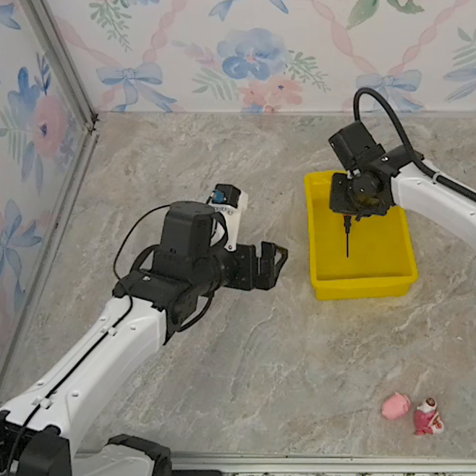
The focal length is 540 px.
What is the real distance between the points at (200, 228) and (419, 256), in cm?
48.2
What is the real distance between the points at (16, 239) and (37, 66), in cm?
34.4
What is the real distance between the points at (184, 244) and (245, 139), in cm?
55.5
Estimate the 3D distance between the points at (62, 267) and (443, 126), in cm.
83.1
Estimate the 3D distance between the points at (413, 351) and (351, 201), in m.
0.267
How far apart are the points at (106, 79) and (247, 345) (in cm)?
66.4
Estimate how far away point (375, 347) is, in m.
0.897
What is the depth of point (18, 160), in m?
0.993
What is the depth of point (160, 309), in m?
0.583
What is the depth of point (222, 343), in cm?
90.3
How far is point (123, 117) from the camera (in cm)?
123.2
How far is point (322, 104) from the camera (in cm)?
123.1
